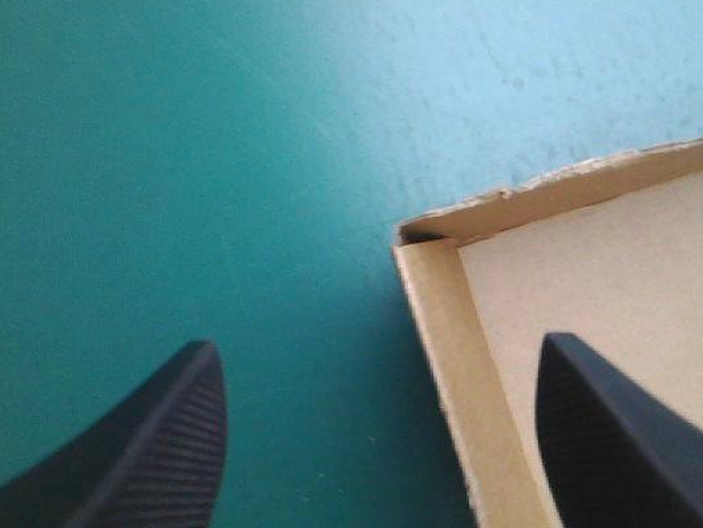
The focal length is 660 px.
What's the z-distance of the box @ <618, 283> from the camera? In inches, please. A rough figure will do.
The depth is 11 inches.
Please report the distance between the lens and point <548, 496>. In inches, please. A rough figure will do.
Somewhere near 11 inches.
What's the spatial distance between the box @ <618, 283> and point <172, 95>? In inches, please. A rough figure will do.
Approximately 9 inches.
From where this photo was taken, how far away is point <451, 504>? In inches, please. A rough figure will do.
Roughly 12 inches.
How far away does point <460, 484> sit from the point where this was shot? In inches, please. A rough figure will do.
It's roughly 12 inches from the lens.
Tell me if point <364, 156> is beyond 30 inches from the camera.
no
In this image, which is closer: point <650, 342> or point <172, 95>?
Point <650, 342> is closest.
